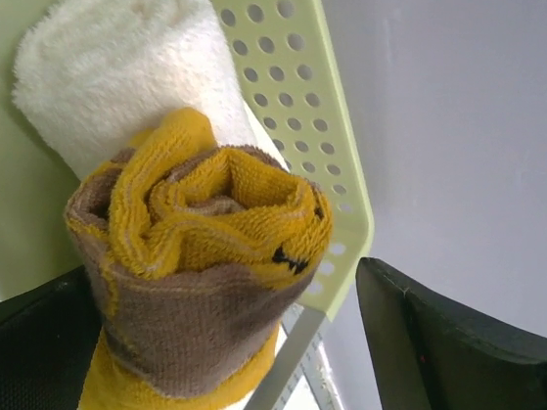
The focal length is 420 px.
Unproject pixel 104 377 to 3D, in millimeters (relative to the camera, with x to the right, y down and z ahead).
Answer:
(-53, 54, 129)

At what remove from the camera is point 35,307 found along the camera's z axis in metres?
0.094

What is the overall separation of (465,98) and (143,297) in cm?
15.5

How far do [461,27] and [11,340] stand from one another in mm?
177

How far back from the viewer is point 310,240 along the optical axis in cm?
10.1

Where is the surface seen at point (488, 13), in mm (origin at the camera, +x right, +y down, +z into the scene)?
(77, -69, 156)

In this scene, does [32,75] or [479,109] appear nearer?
[32,75]

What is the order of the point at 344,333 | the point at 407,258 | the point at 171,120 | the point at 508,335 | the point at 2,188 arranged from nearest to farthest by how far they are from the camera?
the point at 508,335 < the point at 171,120 < the point at 2,188 < the point at 407,258 < the point at 344,333

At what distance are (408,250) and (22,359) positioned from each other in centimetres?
22.1

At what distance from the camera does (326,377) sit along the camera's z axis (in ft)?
1.439

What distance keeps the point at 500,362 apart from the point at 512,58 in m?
0.135

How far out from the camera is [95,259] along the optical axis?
0.313ft

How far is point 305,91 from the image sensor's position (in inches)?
7.52

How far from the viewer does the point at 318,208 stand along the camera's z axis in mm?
107

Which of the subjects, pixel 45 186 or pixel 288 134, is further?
pixel 288 134

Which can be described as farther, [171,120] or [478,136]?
[478,136]

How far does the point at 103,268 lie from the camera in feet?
0.308

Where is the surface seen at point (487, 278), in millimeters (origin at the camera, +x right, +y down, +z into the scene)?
(118, 41, 238)

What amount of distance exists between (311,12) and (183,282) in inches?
4.68

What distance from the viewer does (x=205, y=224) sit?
0.096 meters

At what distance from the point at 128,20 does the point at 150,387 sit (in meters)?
0.113

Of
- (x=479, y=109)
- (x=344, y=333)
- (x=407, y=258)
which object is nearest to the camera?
(x=479, y=109)

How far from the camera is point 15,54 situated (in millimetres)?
154
